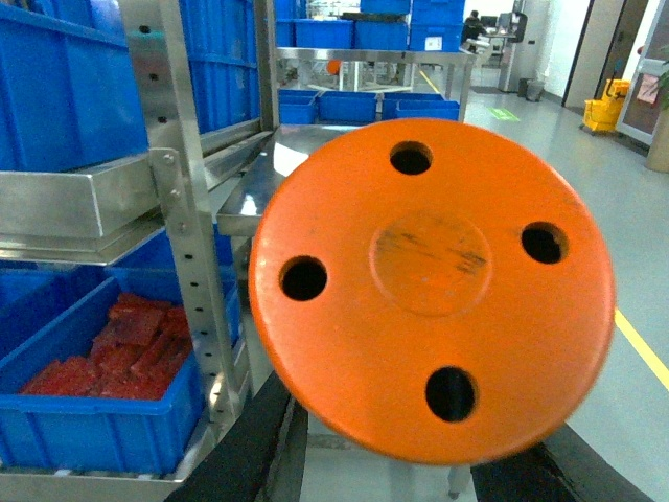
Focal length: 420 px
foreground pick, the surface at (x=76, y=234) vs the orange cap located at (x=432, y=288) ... The orange cap located at (x=432, y=288).
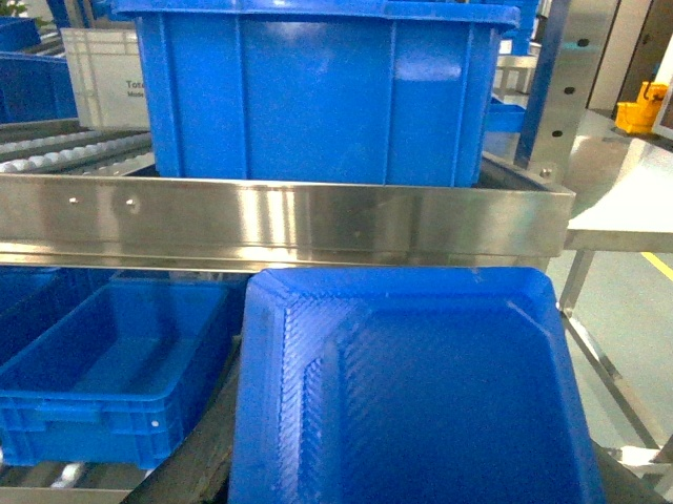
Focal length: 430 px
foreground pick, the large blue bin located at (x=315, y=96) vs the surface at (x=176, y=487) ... The surface at (x=176, y=487).
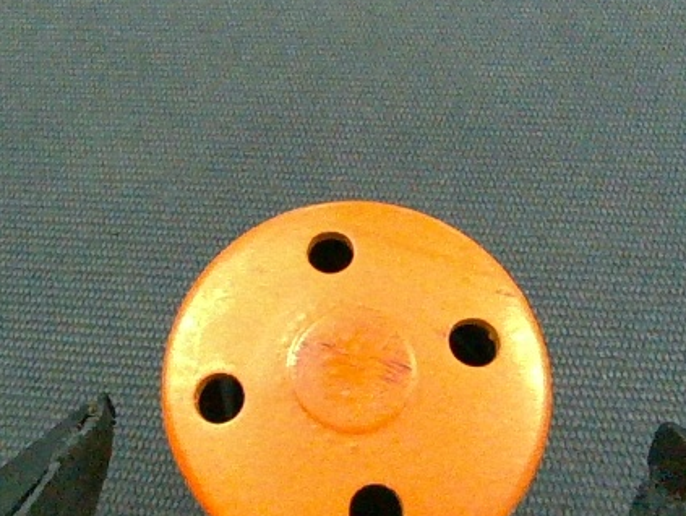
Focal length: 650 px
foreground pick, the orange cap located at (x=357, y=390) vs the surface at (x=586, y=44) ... The orange cap located at (x=357, y=390).
